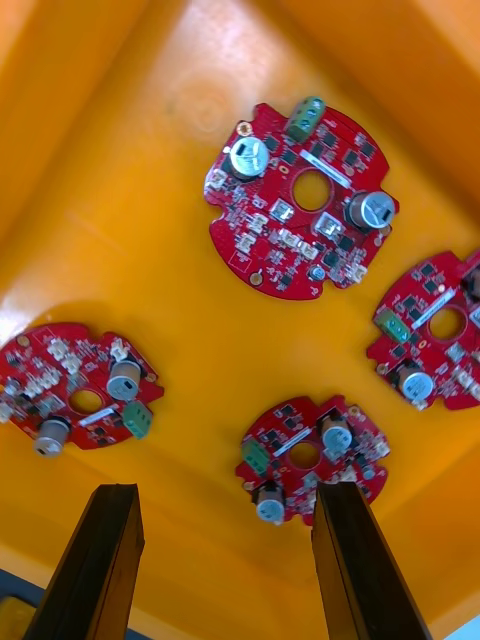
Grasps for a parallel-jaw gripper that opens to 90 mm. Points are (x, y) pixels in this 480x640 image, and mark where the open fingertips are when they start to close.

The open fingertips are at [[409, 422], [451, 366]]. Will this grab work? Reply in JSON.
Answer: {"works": false, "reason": "slips"}

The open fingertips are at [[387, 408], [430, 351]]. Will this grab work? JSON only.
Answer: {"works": true}

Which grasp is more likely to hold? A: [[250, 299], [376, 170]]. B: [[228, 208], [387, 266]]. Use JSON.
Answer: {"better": "A", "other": "finger_hits_object"}

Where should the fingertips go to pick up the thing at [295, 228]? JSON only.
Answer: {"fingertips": [[229, 281], [380, 173]]}

